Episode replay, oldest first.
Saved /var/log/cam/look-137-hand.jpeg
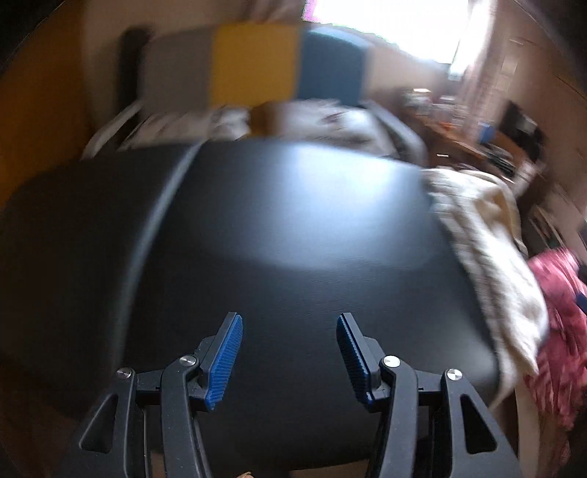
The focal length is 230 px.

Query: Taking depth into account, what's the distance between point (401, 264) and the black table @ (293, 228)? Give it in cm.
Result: 15.8
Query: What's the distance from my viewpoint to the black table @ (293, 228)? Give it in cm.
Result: 29.2
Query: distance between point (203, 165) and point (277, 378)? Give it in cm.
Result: 34.9
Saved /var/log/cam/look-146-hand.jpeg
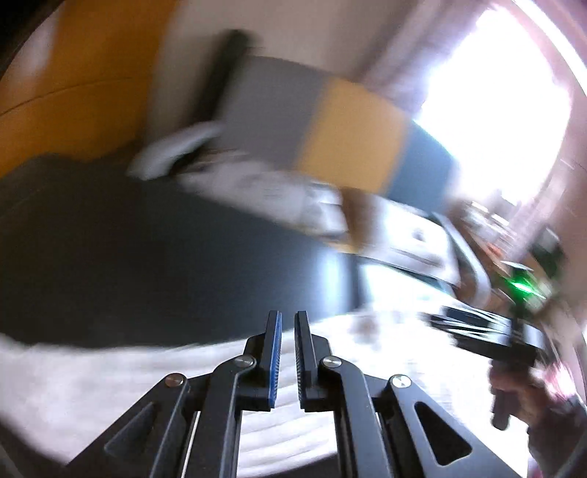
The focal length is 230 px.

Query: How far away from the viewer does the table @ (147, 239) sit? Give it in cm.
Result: 22.8
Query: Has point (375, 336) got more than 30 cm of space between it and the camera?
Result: No
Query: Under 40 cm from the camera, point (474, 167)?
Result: No
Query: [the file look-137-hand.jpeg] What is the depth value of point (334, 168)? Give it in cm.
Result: 39.9
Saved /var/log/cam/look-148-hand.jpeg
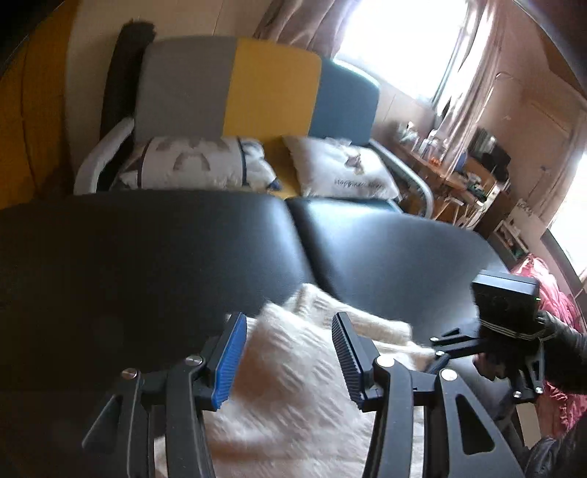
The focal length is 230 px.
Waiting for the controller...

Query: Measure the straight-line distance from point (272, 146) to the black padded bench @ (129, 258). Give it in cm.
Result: 81.8
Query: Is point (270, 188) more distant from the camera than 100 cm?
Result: No
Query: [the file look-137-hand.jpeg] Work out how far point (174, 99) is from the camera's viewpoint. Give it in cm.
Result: 73.4
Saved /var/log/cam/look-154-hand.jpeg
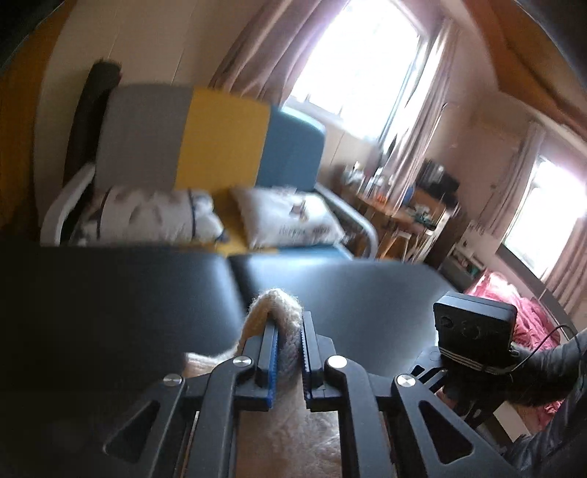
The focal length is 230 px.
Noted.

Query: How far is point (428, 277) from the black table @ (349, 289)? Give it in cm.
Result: 50.0
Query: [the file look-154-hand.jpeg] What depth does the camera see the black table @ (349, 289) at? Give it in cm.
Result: 51.6
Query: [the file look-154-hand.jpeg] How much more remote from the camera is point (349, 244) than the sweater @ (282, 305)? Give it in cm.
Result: 107.7
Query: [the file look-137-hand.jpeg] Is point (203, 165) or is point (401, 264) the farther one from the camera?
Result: point (203, 165)
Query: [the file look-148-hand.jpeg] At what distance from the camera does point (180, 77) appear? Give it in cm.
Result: 58.9
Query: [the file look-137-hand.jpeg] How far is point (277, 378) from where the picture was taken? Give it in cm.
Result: 18.7
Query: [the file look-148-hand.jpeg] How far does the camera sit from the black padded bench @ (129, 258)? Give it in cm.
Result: 25.0
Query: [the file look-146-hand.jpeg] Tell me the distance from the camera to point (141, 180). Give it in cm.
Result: 30.5
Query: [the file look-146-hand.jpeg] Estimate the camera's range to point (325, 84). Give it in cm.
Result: 71.3
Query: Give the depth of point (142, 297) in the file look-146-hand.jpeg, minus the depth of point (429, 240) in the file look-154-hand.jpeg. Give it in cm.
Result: -199.3
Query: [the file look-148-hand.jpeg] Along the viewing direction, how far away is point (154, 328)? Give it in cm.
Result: 20.5
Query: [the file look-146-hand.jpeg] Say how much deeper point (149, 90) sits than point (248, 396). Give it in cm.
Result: 73.9
